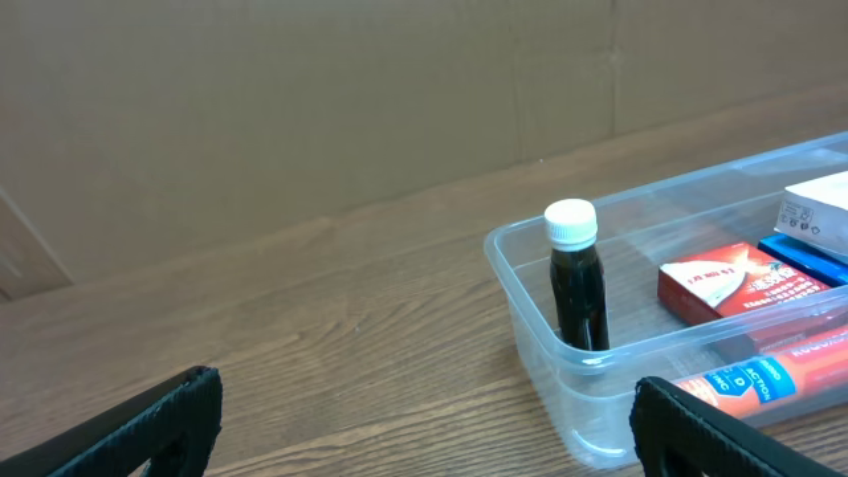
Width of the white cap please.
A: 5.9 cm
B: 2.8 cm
B
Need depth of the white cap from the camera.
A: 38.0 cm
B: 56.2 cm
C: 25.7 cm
C
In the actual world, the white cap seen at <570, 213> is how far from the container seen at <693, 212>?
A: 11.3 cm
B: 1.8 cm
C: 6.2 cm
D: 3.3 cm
A
